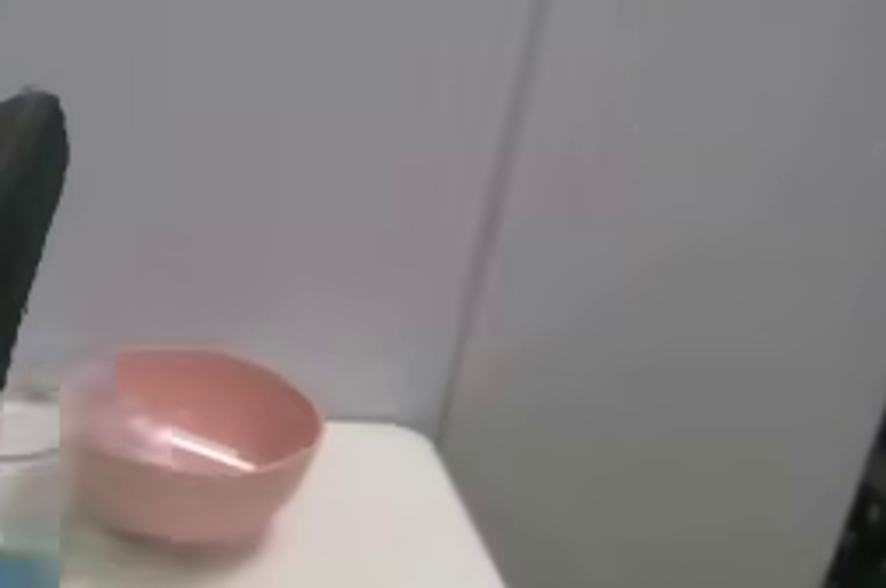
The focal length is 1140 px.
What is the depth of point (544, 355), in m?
0.849
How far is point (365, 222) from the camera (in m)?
0.780
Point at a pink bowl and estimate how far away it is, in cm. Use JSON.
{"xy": [190, 428], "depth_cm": 71.3}
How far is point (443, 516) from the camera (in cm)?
73.1
